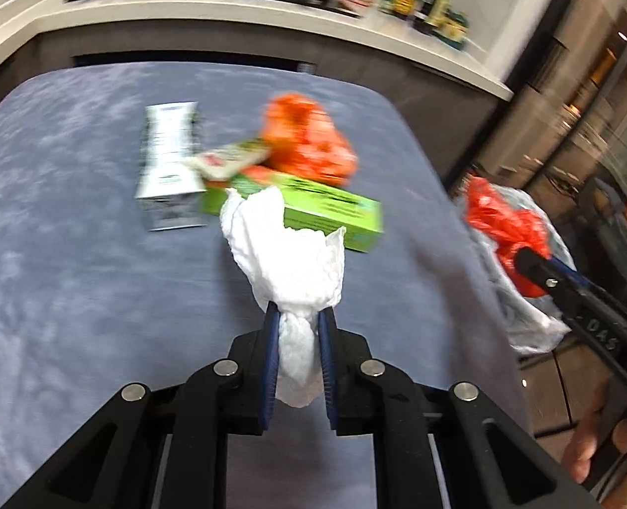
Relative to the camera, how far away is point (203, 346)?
0.620 feet

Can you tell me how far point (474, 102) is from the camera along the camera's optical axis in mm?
771

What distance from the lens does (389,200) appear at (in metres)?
0.32

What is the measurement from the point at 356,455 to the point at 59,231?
28.8cm

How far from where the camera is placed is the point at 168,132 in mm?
218

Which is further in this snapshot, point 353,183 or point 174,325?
point 353,183

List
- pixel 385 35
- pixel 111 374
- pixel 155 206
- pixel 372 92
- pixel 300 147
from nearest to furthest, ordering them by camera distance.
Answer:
1. pixel 111 374
2. pixel 155 206
3. pixel 300 147
4. pixel 372 92
5. pixel 385 35

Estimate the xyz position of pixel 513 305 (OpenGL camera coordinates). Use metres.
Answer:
(0.230, -0.063, -0.295)

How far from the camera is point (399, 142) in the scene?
397mm

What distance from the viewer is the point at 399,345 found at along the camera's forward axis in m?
0.23

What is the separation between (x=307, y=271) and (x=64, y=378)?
7.17 inches

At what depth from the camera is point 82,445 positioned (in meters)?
0.04

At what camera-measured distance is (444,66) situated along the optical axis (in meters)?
0.64

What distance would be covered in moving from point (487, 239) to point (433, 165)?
30.74 inches

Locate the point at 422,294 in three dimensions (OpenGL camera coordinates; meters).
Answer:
(0.098, -0.037, -0.262)

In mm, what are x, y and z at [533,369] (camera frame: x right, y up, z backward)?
(1049, -572, -1111)

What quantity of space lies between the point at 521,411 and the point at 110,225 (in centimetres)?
41.3

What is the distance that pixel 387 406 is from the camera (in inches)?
2.53

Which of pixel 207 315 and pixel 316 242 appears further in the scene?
pixel 207 315

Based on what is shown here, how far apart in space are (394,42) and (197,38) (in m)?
0.45

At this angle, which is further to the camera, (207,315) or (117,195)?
(117,195)

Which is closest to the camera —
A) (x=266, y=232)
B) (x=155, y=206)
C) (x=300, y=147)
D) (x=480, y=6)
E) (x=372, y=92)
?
(x=266, y=232)

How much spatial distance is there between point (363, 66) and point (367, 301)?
0.63 meters
